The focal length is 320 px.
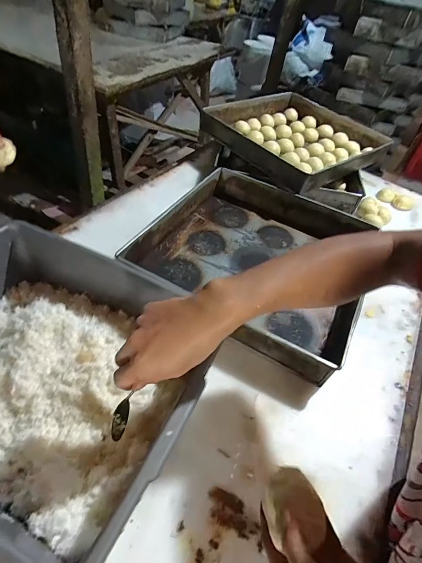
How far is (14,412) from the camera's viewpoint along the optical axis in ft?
1.31

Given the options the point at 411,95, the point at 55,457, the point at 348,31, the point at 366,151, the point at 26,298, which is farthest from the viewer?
the point at 411,95

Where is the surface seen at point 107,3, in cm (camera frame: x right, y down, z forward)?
(-62.7, -168.7, 193.9)

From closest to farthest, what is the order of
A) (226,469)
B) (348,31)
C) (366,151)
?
(226,469), (366,151), (348,31)

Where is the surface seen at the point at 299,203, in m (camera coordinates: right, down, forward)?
(0.207, -0.181, 0.747)

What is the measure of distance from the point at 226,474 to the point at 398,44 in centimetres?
195.9

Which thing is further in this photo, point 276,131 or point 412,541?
point 276,131

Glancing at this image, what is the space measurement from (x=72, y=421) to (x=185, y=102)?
2304mm

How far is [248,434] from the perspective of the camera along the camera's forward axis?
1.468 ft

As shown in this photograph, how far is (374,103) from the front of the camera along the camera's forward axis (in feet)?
5.35

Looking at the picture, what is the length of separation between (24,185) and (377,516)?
2.34 m

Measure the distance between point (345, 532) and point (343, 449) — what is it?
0.305 ft

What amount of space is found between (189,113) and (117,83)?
964 mm

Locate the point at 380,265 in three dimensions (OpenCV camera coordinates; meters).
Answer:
(0.174, -0.016, 0.329)

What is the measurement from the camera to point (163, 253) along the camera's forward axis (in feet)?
2.21

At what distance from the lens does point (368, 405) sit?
0.50 m

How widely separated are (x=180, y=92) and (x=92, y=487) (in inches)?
91.88

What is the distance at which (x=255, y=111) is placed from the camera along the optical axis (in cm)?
107.4

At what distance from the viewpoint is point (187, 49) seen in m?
1.90

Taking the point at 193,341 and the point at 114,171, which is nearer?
the point at 193,341

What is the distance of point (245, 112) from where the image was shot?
1.04 m

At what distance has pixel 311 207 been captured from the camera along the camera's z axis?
742 millimetres

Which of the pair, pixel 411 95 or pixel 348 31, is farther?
pixel 411 95
